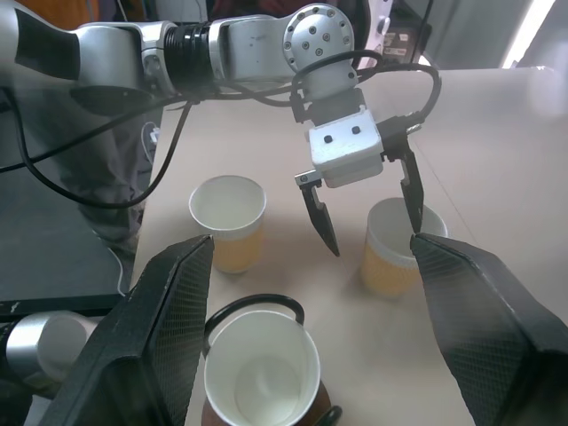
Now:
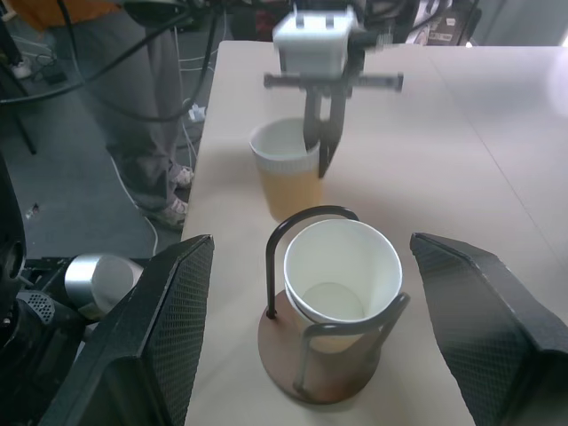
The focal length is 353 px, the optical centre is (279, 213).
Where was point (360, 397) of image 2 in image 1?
out of view
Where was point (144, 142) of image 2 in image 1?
[101, 173]
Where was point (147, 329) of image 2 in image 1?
on the gripper
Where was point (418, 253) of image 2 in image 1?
on the gripper
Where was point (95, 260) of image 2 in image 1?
[41, 323]
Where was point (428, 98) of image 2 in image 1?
hidden
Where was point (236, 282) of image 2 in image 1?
hidden
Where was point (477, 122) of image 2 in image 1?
[428, 151]
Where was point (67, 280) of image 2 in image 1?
[10, 348]
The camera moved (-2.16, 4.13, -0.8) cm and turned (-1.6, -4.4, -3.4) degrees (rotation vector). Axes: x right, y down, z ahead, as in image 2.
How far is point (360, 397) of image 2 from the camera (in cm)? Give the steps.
Match in image 1: out of view, so can't triangulate
Estimated depth ≈ 26.4 cm
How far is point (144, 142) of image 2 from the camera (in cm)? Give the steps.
Match in image 1: (101, 173)
Lens distortion: small
Without the rotation = (101, 173) rotated by (1.6, 4.4, 3.4) degrees = (136, 155)
Parallax in y = 155 - 142 = 13 px
Pixels from centre = 155 - 213 = -58 px
Depth = (focal length * move down - pixels from centre * move ahead) / parallax = (353 * 4.13 - (-58) * (-0.8)) / 13 = (1457.89 - 46.4) / 13 = 1411.49 / 13 = 108.6 cm
